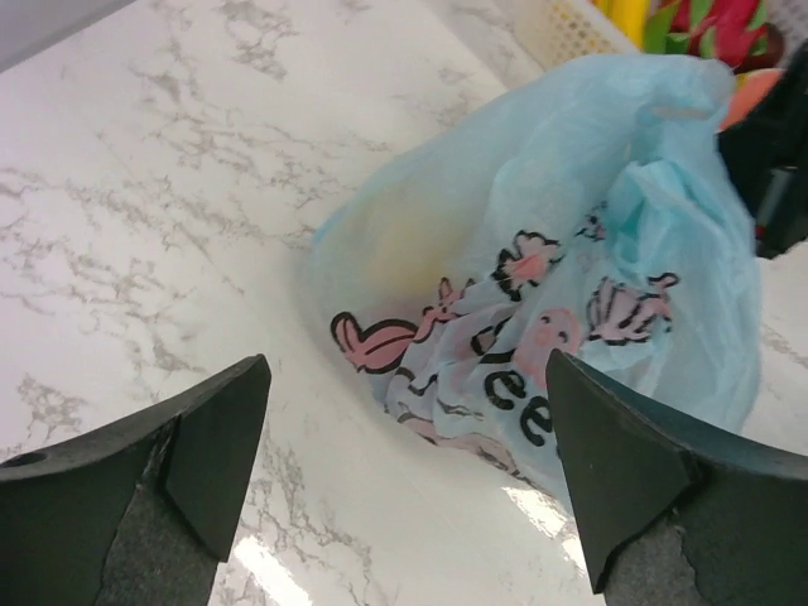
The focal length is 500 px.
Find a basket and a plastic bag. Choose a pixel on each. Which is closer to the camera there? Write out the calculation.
Basket: pixel (557, 30), depth: about 42.1 cm
Plastic bag: pixel (576, 221), depth: about 25.2 cm
Comparison: 25.2 < 42.1
Closer to the camera: plastic bag
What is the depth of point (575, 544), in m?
0.378
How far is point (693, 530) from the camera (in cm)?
7.0
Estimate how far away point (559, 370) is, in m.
0.136
